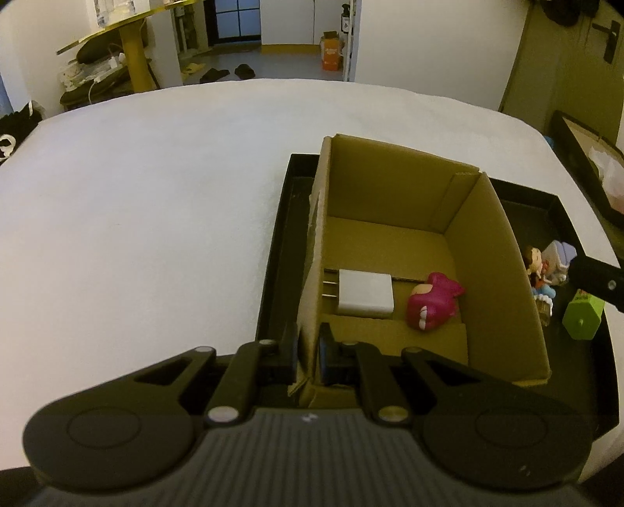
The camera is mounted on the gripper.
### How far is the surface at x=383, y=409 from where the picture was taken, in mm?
The camera is 60 millimetres from the surface at x=383, y=409.

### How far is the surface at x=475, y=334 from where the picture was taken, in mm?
The camera is 207 millimetres from the surface at x=475, y=334.

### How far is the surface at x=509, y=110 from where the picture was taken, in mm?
The camera is 1219 millimetres from the surface at x=509, y=110.

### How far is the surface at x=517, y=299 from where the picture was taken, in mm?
The camera is 166 millimetres from the surface at x=517, y=299.

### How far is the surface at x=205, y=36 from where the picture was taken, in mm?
The camera is 2286 millimetres from the surface at x=205, y=36.

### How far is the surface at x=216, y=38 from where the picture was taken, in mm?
The camera is 2394 millimetres from the surface at x=216, y=38.

